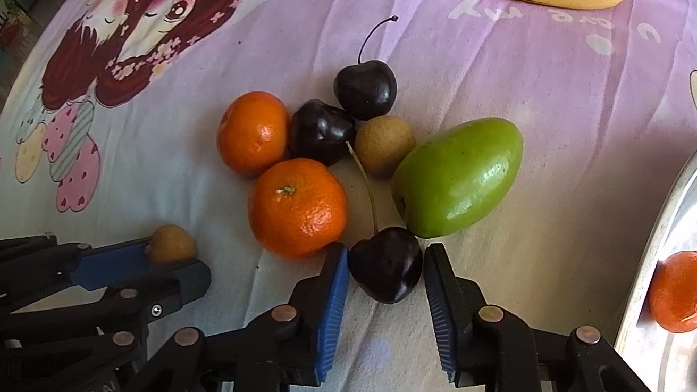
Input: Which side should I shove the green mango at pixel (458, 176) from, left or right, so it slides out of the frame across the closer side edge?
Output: Left
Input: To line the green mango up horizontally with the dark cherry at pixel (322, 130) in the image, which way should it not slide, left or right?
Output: Right
